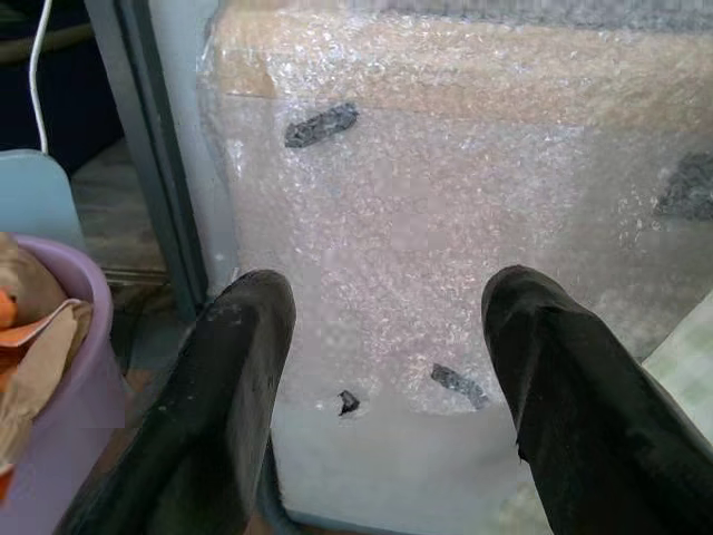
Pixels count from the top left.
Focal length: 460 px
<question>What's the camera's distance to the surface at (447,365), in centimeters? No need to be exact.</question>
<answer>Around 39 centimeters.</answer>
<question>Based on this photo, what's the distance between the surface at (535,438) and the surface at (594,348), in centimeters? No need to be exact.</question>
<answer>Around 2 centimeters.</answer>
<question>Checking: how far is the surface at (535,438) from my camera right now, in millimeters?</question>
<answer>Around 79 millimeters.</answer>
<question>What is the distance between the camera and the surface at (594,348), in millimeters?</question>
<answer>Around 68 millimeters.</answer>
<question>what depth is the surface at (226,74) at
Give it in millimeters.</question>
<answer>Around 312 millimeters.</answer>
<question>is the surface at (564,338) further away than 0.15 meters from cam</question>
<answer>No.</answer>
